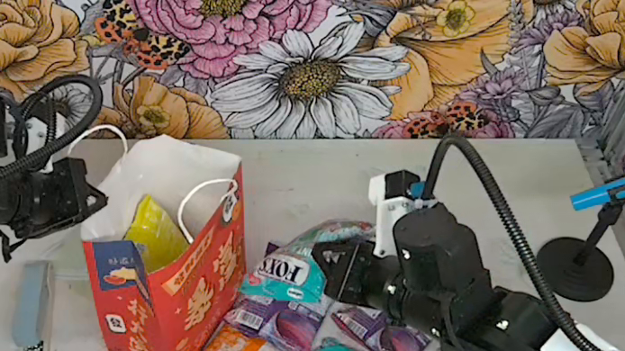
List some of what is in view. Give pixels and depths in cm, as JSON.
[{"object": "blue toy microphone on stand", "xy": [572, 269], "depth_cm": 104.9}]
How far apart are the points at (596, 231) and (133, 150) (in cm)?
66.8
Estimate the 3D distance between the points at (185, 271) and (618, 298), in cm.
68.4
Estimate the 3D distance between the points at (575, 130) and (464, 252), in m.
0.83
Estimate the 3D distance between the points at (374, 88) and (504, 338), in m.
0.70
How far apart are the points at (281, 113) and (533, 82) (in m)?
0.44
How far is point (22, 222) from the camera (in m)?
0.70
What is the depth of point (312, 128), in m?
1.26
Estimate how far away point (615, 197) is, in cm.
91.2
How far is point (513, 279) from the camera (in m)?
1.07
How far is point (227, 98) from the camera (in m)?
1.20
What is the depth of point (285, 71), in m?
1.16
